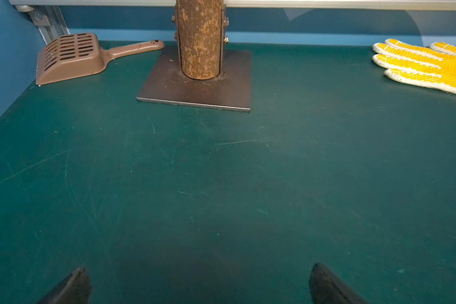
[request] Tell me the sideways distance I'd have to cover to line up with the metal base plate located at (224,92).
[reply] right 3.0 centimetres
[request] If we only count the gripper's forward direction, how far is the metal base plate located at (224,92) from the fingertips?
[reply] approx. 20.9 centimetres
